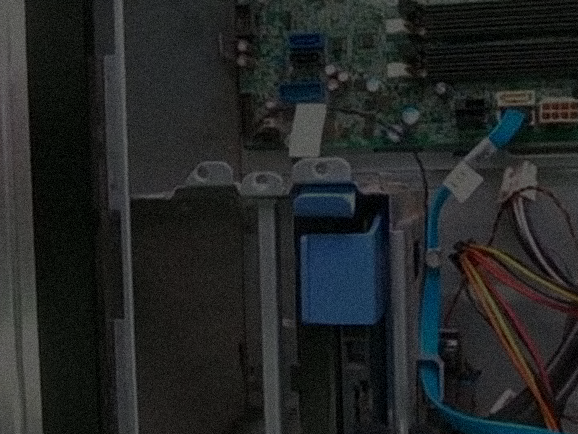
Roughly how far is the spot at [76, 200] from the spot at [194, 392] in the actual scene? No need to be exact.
13 centimetres
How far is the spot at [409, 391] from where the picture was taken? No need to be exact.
20 centimetres
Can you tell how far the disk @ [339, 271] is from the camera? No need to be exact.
18 centimetres
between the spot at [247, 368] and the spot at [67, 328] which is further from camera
The spot at [247, 368]
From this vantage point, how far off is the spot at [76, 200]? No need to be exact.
19 centimetres
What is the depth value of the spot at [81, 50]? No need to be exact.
19 centimetres
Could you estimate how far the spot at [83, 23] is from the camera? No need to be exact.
18 centimetres
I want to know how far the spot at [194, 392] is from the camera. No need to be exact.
28 centimetres
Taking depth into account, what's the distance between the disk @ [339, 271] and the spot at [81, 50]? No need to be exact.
10 centimetres
